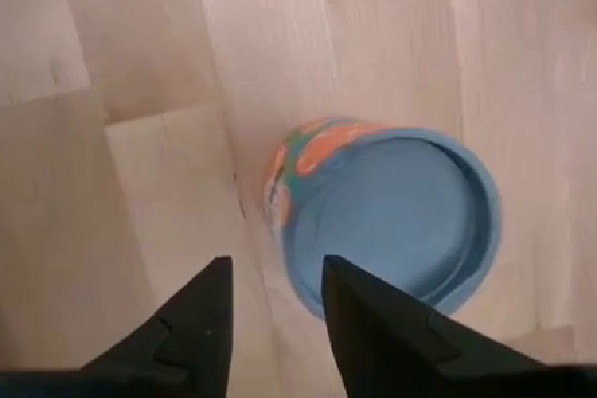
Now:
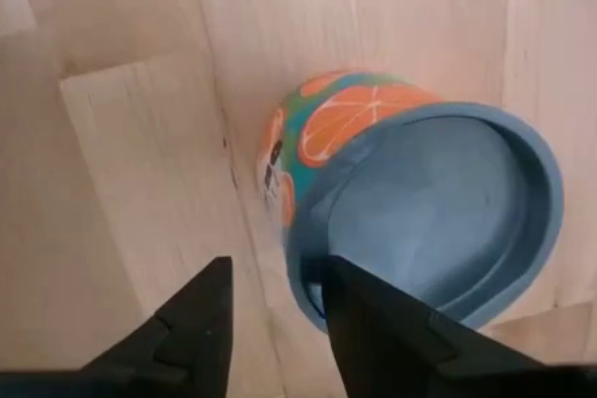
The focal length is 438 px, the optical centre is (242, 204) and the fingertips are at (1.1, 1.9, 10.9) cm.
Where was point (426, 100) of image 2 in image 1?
[388, 127]
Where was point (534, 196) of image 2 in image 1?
[480, 211]
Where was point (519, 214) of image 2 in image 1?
[470, 227]
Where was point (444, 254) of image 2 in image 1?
[412, 262]
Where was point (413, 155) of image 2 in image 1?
[378, 173]
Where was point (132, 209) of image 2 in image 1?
[158, 232]
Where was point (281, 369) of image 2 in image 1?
[288, 387]
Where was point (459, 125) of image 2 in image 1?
[413, 146]
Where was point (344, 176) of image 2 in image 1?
[328, 183]
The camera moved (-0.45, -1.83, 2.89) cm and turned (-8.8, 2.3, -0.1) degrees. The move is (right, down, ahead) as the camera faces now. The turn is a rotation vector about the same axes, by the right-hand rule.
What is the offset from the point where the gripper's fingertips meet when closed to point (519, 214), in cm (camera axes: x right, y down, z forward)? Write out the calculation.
Same point in image 1: (470, 227)
Lens distortion: small
With the camera's turn undone = (470, 227) rotated by (8.8, -2.3, 0.1) degrees = (449, 160)
Disparity in x = 449 - 519 = -70 px
Pixels from centre = 449 - 242 = 207 px
Depth = (focal length · move right - pixels from centre · move ahead) / disparity = (438 · (-0.45) - 207 · 2.89) / (-70) = (-197.1 - 598.23) / (-70) = -795.33 / (-70) = 11.4 cm
Right of the camera = (x - centre x) · depth / focal length = (519 - 242) · 11.4 / 438 = 7.2 cm
Down from the camera = (y - centre y) · depth / focal length = (214 - 204) · 11.4 / 438 = 0.3 cm
From the fingertips = (right, down, depth) - fingertips = (7.2, 0.3, 11.4) - (1.1, 1.9, 10.9) = (6.1, -1.6, 0.5) cm
Between the fingers? no
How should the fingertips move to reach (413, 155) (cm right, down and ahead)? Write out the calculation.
Same point in image 1: (378, 173)
Lens distortion: small
With the camera's turn undone = (378, 173) rotated by (8.8, -2.3, 0.1) degrees = (362, 105)
Disparity in x = 362 - 413 = -51 px
Pixels from centre = 362 - 242 = 120 px
Depth = (focal length · move right - pixels from centre · move ahead) / disparity = (438 · (-0.45) - 120 · 2.89) / (-51) = (-197.1 - 346.8) / (-51) = -543.9 / (-51) = 10.7 cm
Right of the camera = (x - centre x) · depth / focal length = (413 - 242) · 10.7 / 438 = 4.2 cm
Down from the camera = (y - centre y) · depth / focal length = (155 - 204) · 10.7 / 438 = -1.2 cm
From the fingertips = (right, down, depth) - fingertips = (4.2, -1.2, 10.7) - (1.1, 1.9, 10.9) = (3.1, -3.1, -0.2) cm
Between the fingers? no
